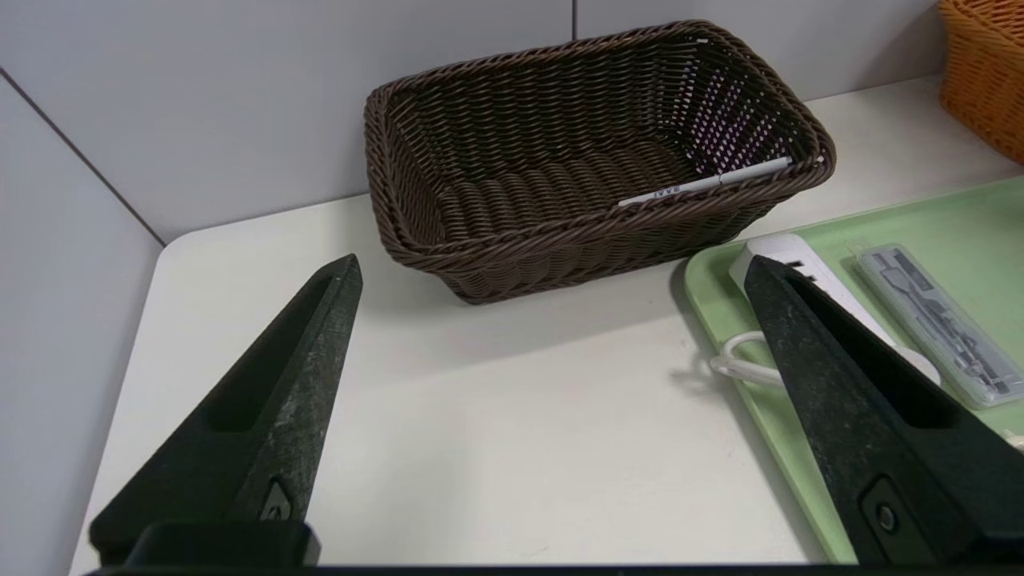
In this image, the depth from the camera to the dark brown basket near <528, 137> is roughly 456 millimetres.
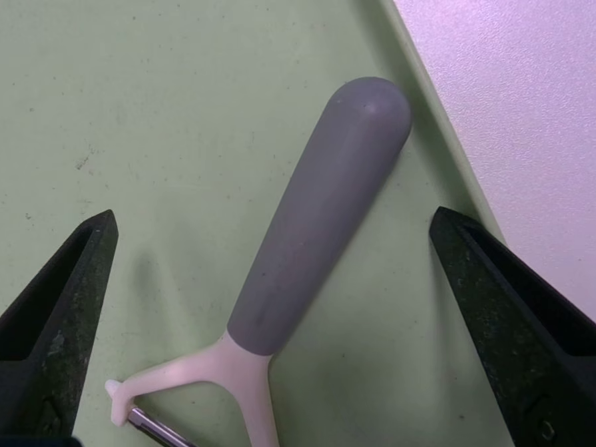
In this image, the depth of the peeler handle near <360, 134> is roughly 112 millimetres.
